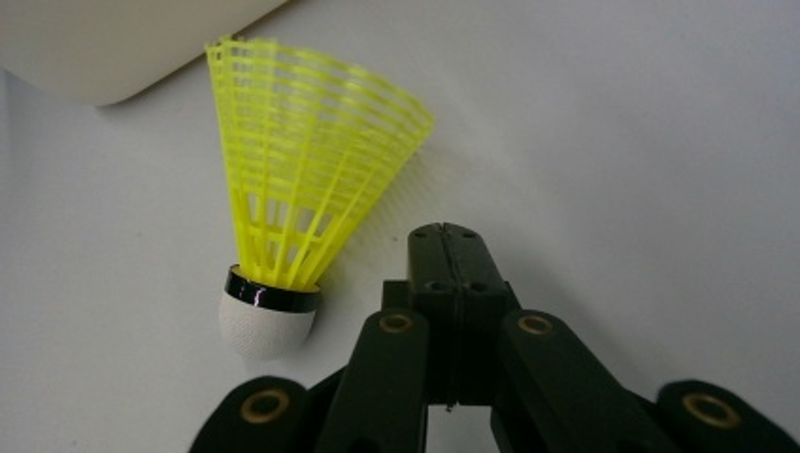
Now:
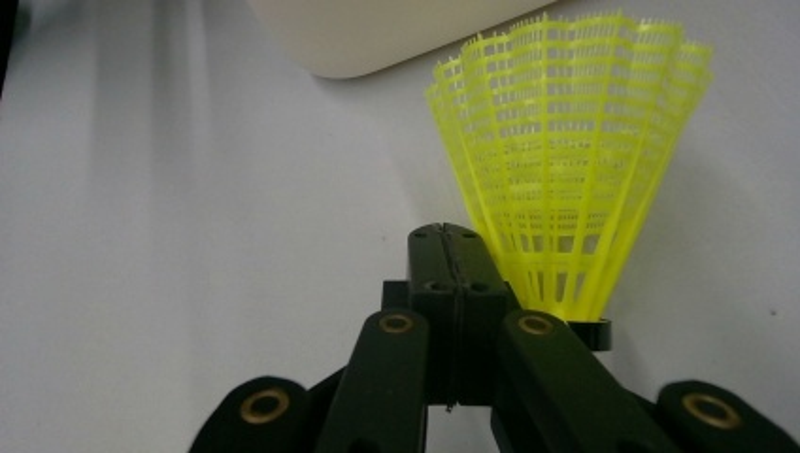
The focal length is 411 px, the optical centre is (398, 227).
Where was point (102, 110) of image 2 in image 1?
out of view
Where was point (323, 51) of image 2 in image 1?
[70, 85]
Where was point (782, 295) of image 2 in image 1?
[404, 226]
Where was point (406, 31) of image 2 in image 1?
[136, 57]
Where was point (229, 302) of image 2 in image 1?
[20, 312]
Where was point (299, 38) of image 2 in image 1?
[40, 78]
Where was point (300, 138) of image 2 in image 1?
[82, 162]
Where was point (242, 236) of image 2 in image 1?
[33, 255]
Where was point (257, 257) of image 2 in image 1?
[44, 270]
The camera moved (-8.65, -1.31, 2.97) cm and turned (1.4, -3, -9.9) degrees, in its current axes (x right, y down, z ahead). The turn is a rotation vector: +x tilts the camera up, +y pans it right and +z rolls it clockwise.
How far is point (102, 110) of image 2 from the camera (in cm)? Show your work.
Same point in image 1: out of view, so can't triangulate
Estimated depth: about 19.7 cm
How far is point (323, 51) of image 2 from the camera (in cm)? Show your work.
Same point in image 1: (70, 85)
Lens distortion: small
With the camera's turn undone = (70, 85) rotated by (-1.4, 3, 9.9) degrees = (133, 51)
Disparity in x = 133 - 323 = -190 px
Pixels from centre = 133 - 398 = -265 px
Depth = (focal length * move right - pixels from centre * move ahead) / disparity = (411 * (-8.65) - (-265) * 2.97) / (-190) = (-3555.15 - (-787.05)) / (-190) = -2768.1 / (-190) = 14.6 cm
